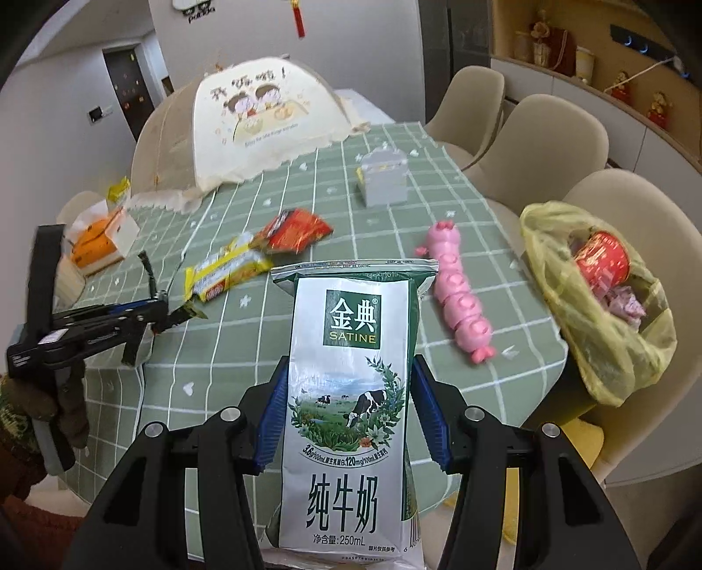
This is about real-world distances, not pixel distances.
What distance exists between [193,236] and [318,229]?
226 millimetres

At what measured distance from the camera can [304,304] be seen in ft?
0.373

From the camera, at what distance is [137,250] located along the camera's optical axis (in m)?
0.393

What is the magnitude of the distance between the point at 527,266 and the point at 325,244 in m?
0.237

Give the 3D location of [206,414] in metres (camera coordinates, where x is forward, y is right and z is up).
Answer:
(0.206, -0.132, -0.110)

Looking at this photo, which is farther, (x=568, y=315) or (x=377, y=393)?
(x=568, y=315)

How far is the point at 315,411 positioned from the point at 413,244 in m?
0.242

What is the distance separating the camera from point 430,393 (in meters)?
0.088

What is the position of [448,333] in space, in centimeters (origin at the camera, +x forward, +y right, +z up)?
(22.7, 8.6, -3.5)

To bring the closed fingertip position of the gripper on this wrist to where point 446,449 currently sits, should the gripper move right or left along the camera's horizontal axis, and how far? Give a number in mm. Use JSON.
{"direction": "right", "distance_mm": 26}

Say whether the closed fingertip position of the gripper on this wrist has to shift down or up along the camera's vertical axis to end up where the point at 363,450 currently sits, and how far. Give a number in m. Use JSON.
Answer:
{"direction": "down", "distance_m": 0.021}

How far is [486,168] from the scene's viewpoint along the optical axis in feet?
2.739

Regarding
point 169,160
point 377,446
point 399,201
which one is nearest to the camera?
point 377,446

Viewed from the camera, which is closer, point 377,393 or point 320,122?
point 377,393

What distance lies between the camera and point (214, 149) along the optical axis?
42.0 centimetres

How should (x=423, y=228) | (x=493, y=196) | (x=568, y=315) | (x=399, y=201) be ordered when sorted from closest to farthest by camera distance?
(x=568, y=315) → (x=423, y=228) → (x=399, y=201) → (x=493, y=196)

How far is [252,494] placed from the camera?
162 mm

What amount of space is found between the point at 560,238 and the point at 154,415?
1.608 ft

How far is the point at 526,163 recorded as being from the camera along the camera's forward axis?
67.1 cm

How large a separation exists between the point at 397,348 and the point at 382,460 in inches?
1.77

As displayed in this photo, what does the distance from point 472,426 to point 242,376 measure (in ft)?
0.695

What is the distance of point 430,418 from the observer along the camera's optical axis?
0.083 metres

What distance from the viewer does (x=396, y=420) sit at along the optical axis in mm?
94

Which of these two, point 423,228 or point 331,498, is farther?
point 423,228

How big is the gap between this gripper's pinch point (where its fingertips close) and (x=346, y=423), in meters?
0.038

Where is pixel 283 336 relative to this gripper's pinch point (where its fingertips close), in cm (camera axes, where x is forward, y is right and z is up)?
(11.9, -6.5, -0.3)

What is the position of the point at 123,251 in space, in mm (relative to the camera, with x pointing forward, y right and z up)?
(384, -440, 84)
